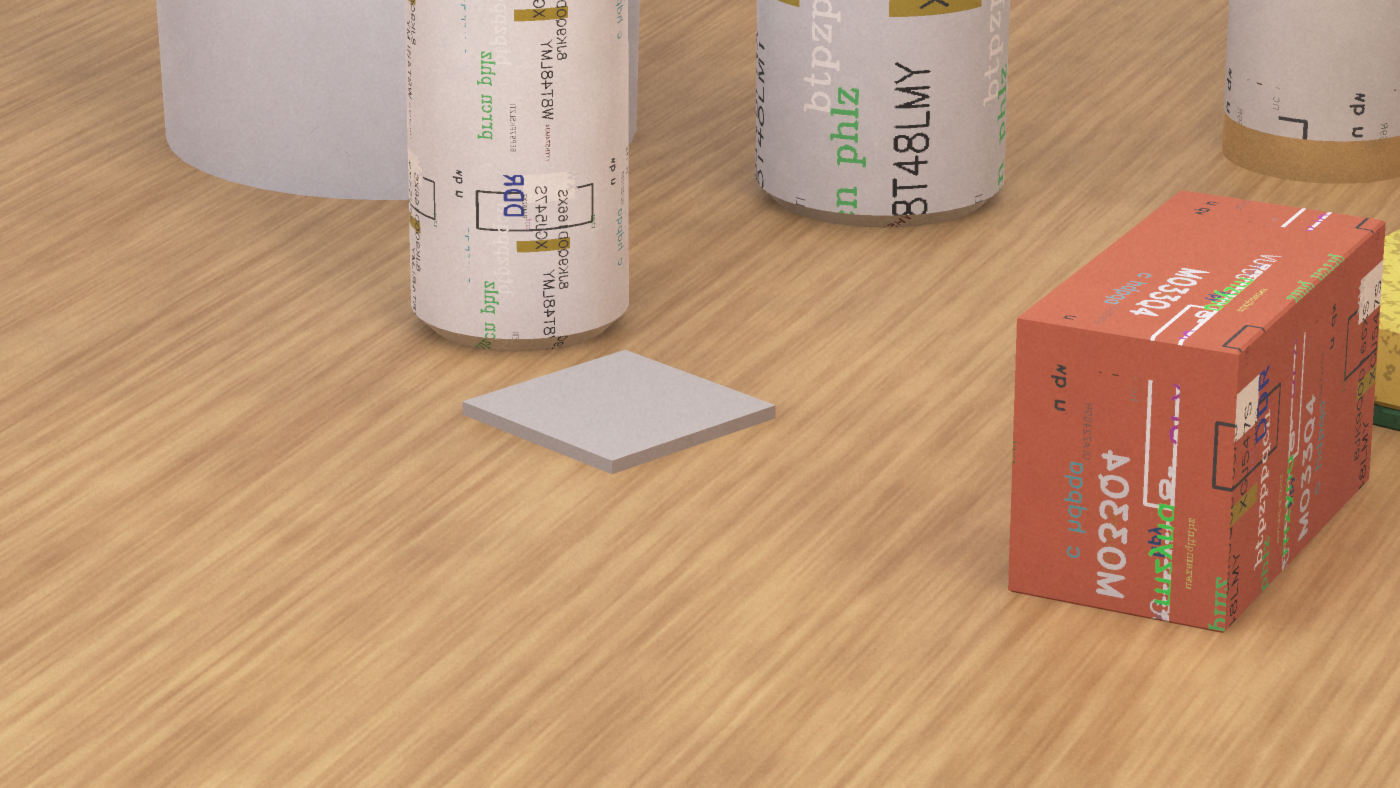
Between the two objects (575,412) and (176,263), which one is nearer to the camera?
(575,412)

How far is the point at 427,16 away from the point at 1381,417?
0.300 m

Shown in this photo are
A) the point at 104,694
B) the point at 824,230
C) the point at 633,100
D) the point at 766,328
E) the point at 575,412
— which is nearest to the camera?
the point at 104,694

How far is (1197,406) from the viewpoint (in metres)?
1.039

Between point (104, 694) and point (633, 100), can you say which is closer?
point (104, 694)

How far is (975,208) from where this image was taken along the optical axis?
137.5 cm

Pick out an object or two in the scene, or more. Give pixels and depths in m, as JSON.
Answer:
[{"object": "box", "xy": [1194, 408], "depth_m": 1.040}]

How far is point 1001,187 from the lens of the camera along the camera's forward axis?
138.3 cm

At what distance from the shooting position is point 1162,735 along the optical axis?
1.000m

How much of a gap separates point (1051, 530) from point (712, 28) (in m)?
0.554

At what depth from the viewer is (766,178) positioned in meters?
1.377

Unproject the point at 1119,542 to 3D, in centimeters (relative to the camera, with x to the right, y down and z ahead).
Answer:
(10.7, 3.8, 106.2)

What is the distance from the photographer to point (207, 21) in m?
1.391

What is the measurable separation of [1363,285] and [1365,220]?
2.0cm

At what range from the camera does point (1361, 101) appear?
1399 mm

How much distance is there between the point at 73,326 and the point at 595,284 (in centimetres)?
16.2

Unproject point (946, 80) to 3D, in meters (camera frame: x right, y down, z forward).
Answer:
(0.080, -0.101, 1.344)

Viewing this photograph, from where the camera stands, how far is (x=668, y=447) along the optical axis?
1.171m
